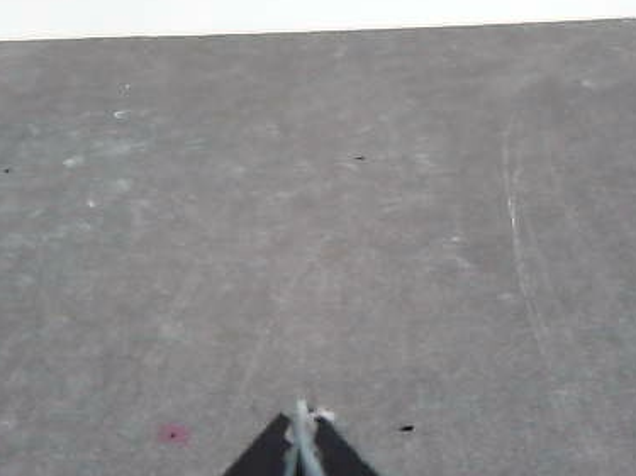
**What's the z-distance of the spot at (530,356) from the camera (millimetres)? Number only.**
327

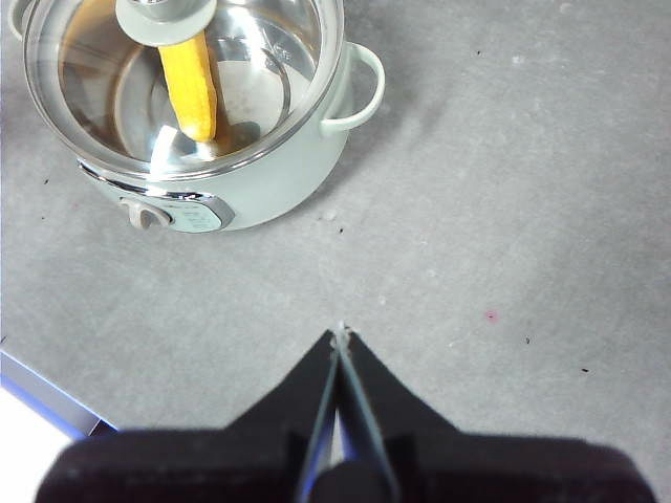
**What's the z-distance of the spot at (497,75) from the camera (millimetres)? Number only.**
488

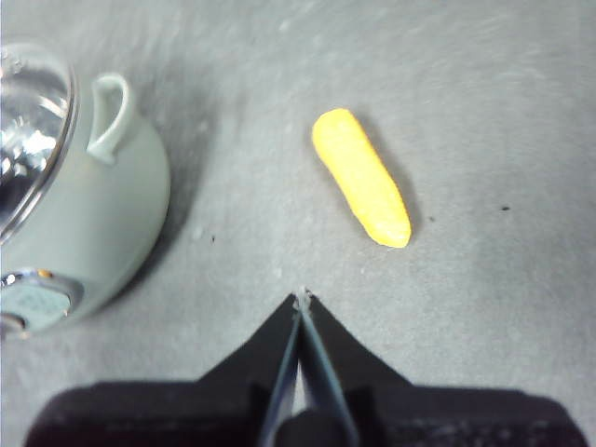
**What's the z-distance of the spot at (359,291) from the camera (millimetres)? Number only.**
330

